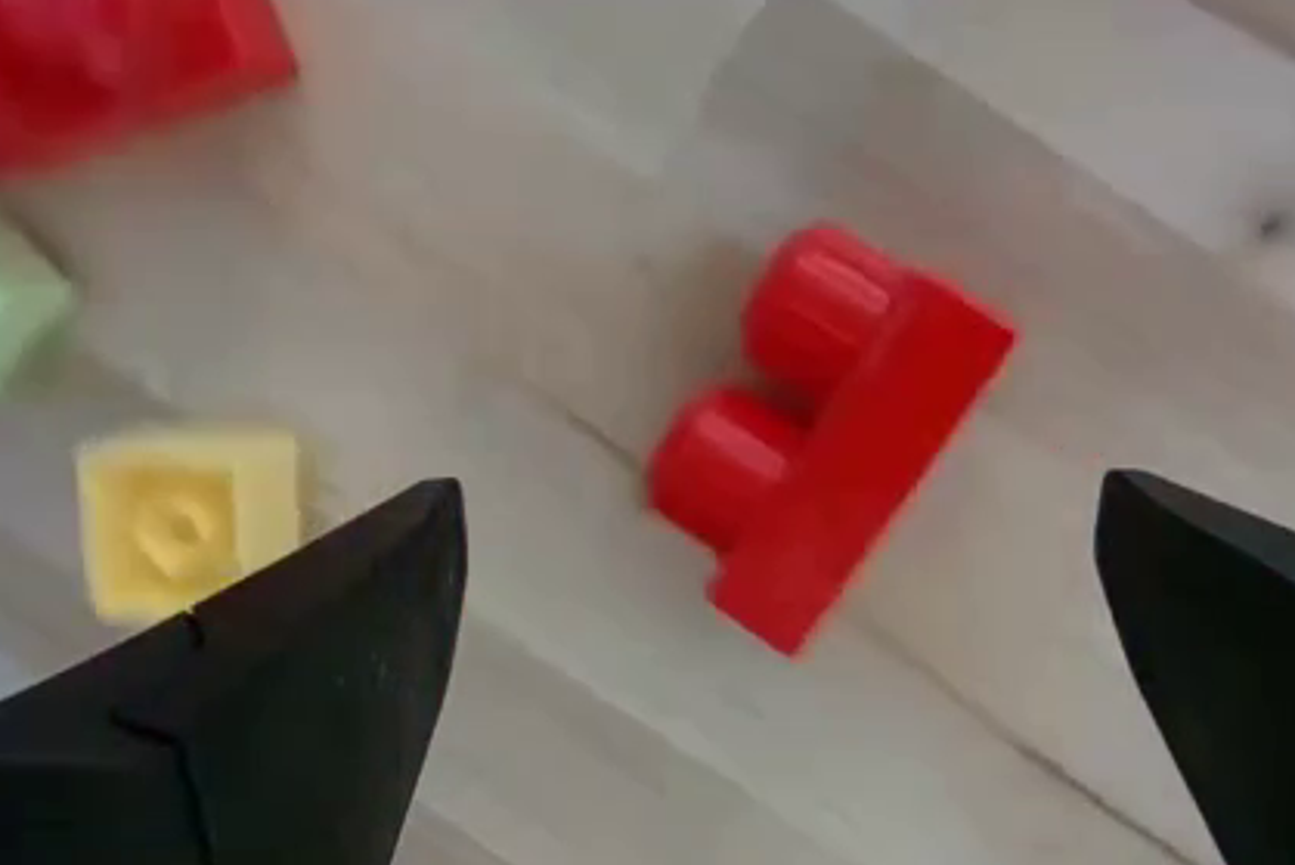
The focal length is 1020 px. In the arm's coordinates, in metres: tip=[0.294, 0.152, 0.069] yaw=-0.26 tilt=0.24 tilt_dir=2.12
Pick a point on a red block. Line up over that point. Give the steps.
Red block: pixel (782, 475)
Going straight down, the gripper lands at: (832, 426)
Gap right in the image ~ -0.008 m
Gap up in the image ~ -0.008 m
Image right, in the arm's axes = (cos(yaw), sin(yaw)) = (cos(-0.26), sin(-0.26)) = (0.966, -0.257)
Image up, in the arm's axes = (-sin(yaw), cos(yaw)) = (0.257, 0.966)
Move = gap right * image right + gap up * image up = -0.008 * (0.966, -0.257) + (-0.008) * (0.257, 0.966) = (-0.010, -0.006) m
Target = tip + move = (0.294, 0.152) + (-0.010, -0.006) = (0.284, 0.146) m
Distance to move = sqrt((-0.010)**2 + (-0.006)**2) = 0.012 m
Lined up before moving (within 0.02 m)? 0.012 < 0.02, so yes
